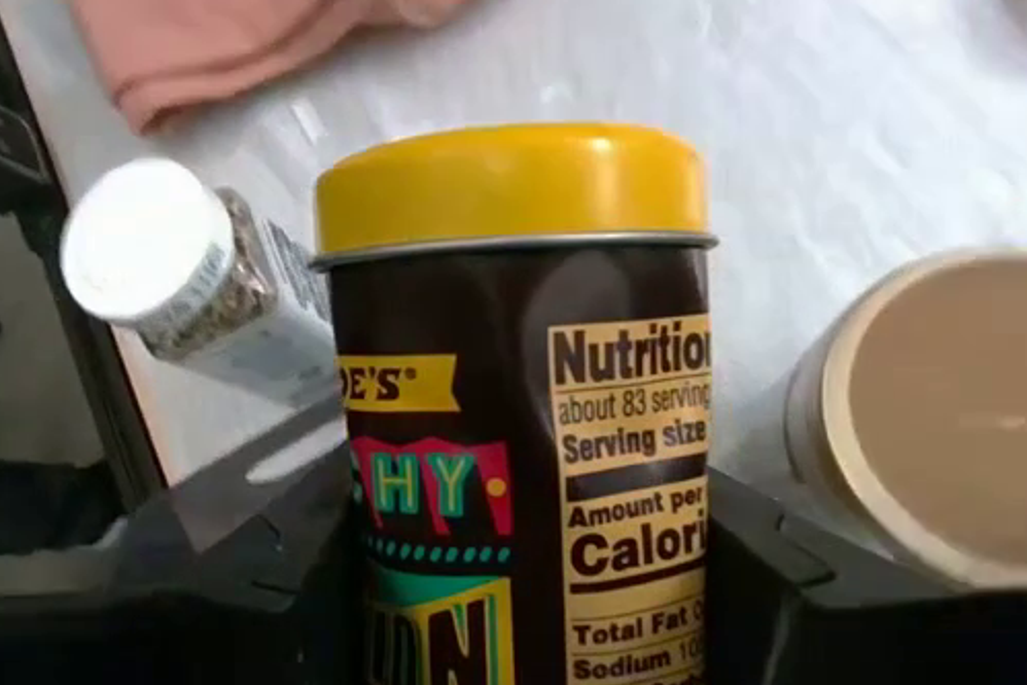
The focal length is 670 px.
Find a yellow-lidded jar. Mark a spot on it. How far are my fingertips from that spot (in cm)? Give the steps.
Where the fingertips would meet: pixel (509, 457), depth ≈ 10.9 cm
Yellow-lidded jar: pixel (509, 385), depth ≈ 6.3 cm
Ahead = object depth - fingertip depth = 6.3 - 10.9 = -4.6 cm
Right of the fingertips ≈ -0.4 cm
Down from the fingertips ≈ -1.5 cm
Straight-line distance = √(ahead² + right² + down²) = √((-4.6)² + (-0.4)² + (-1.5)²) = 4.9 cm
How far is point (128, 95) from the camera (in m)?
0.298
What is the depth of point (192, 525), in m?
0.181
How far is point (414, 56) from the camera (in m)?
0.296
